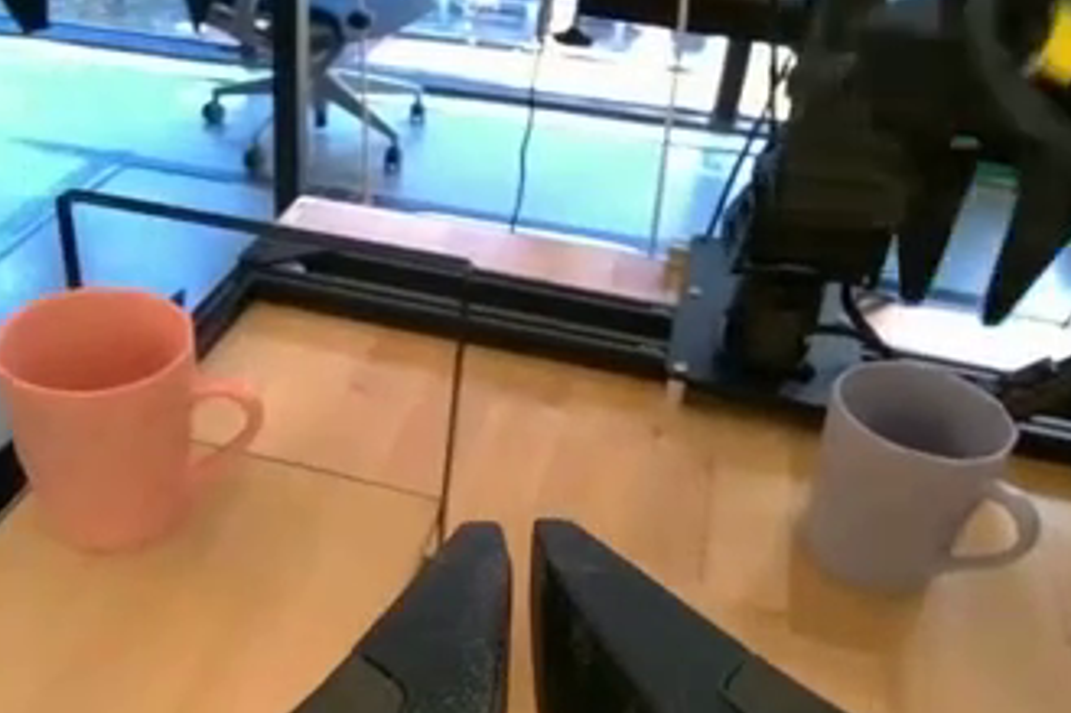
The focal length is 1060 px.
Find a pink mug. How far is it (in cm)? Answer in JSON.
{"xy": [102, 450], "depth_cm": 46.7}
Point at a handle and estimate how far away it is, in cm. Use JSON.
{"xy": [213, 463], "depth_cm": 56.1}
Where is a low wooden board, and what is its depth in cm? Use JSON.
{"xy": [73, 662], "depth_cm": 44.8}
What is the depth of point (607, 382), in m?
0.724
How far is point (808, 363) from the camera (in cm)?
71.1
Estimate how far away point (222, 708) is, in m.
0.434
